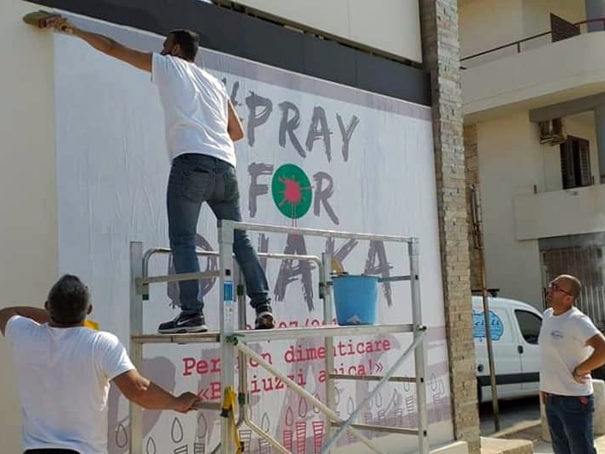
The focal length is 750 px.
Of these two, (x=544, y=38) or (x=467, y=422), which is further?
(x=544, y=38)

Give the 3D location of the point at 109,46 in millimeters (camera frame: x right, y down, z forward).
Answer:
(-1089, -1014, 4234)

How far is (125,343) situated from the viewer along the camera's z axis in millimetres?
5257

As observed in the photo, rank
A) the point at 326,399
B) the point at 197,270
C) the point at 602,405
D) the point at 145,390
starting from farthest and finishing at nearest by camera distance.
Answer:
the point at 602,405, the point at 326,399, the point at 197,270, the point at 145,390

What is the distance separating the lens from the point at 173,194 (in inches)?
162

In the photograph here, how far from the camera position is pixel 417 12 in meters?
8.37

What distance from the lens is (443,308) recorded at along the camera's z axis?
8.07 m

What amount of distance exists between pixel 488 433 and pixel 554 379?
191 inches

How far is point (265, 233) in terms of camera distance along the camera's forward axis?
6417 millimetres

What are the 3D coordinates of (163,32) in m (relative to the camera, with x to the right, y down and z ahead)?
(-1.09, -1.52, 5.89)

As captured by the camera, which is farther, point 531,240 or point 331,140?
point 531,240

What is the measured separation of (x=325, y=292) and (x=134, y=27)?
2.46 metres

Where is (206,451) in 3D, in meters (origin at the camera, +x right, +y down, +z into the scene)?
(-0.72, 1.69, 5.67)

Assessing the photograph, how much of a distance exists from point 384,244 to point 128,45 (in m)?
3.28

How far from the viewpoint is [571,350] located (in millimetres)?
5821

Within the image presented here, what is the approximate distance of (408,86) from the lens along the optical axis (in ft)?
26.6

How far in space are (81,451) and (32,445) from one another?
9.0 inches

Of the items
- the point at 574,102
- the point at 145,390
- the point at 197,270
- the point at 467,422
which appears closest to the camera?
the point at 145,390

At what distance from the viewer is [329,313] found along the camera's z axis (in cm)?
558

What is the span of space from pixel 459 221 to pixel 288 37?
2921 mm

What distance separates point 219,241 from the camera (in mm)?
3955

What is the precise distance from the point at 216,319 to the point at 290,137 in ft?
6.05

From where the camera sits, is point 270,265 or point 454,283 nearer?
point 270,265
